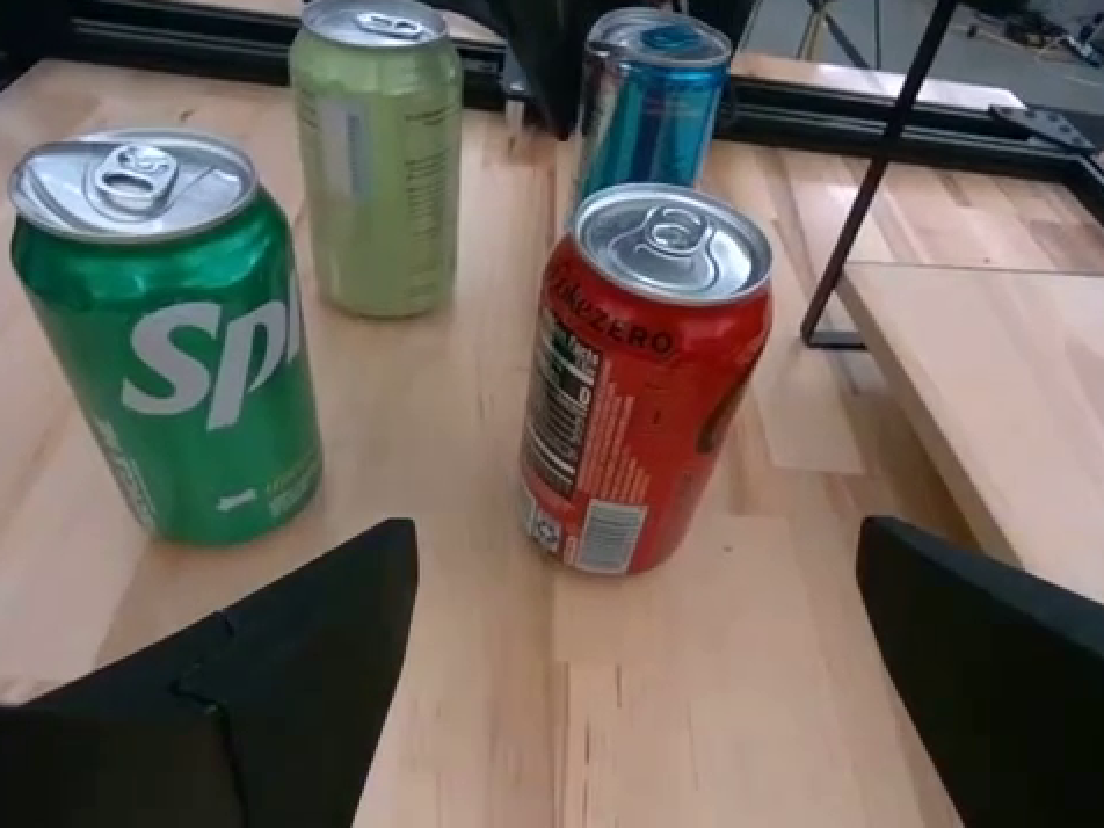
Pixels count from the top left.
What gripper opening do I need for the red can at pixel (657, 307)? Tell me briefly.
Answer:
For the red can at pixel (657, 307), the width is 5.8 centimeters.
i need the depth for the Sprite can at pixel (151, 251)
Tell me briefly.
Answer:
The Sprite can at pixel (151, 251) lies at roughly 17.6 centimeters from the camera.
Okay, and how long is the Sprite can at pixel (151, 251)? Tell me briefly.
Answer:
The object referred to as the Sprite can at pixel (151, 251) is roughly 12.5 centimeters long.
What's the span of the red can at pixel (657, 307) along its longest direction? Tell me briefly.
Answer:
End to end, the red can at pixel (657, 307) spans about 12.6 centimeters.
